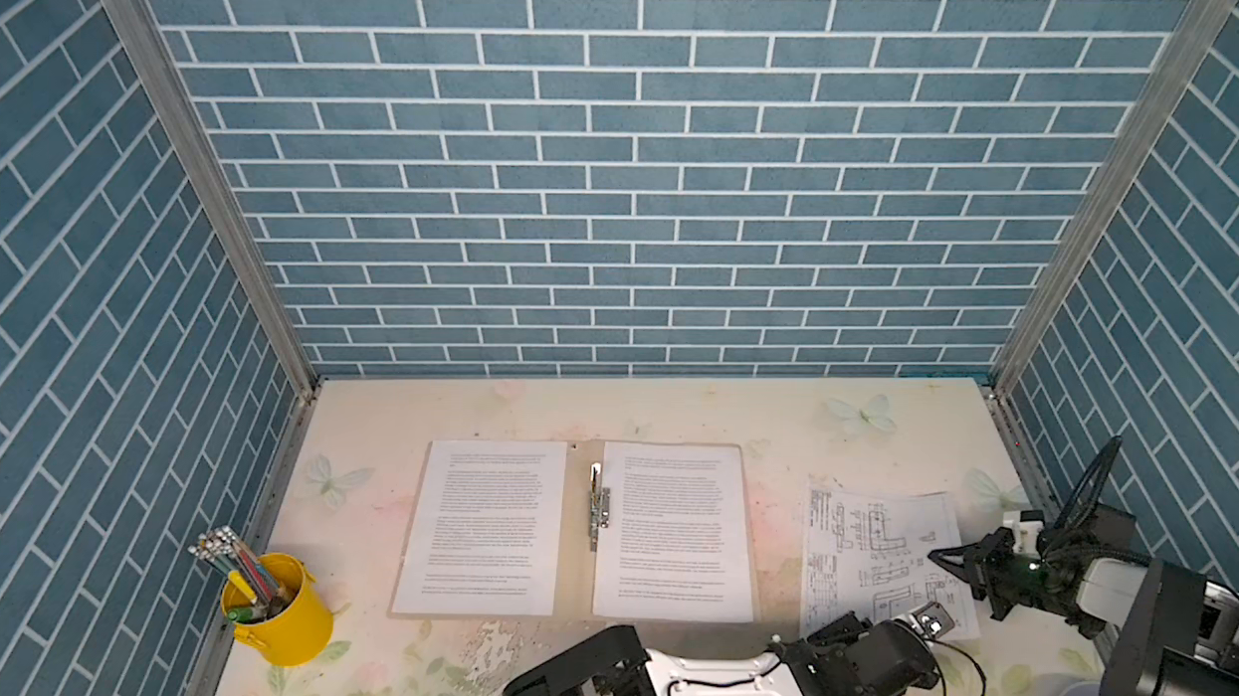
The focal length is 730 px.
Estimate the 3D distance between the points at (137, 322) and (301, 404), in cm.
42.8
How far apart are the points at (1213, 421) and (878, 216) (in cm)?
48.0
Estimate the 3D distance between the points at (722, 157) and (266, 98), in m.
0.585
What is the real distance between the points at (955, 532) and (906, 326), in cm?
38.3
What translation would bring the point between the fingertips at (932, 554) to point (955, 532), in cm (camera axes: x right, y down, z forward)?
4.1, -2.6, 2.3
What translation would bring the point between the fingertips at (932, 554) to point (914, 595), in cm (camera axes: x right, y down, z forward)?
-4.3, 4.4, -4.5
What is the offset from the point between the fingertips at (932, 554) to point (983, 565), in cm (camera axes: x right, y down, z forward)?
1.6, -0.3, -10.5
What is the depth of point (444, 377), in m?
1.276
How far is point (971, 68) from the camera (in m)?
0.889
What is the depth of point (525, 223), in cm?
105.0
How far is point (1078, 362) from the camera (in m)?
1.087
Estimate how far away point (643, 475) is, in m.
1.108
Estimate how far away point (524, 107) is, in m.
0.921
